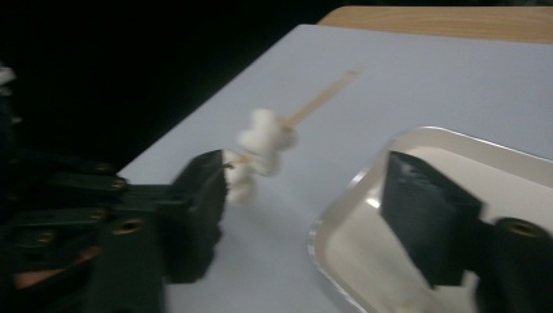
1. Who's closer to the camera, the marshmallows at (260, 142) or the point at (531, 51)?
That's the marshmallows at (260, 142).
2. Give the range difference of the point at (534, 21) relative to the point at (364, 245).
It's 10.5 cm farther away.
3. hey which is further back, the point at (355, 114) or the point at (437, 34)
The point at (437, 34) lies farther out.
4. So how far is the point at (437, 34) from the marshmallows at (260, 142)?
About 36.9 cm apart.
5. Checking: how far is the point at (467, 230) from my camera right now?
6.5 cm, roughly.
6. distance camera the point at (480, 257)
Roughly 6.5 cm from the viewpoint.
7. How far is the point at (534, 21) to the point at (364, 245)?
About 32.8 cm, straight-line.
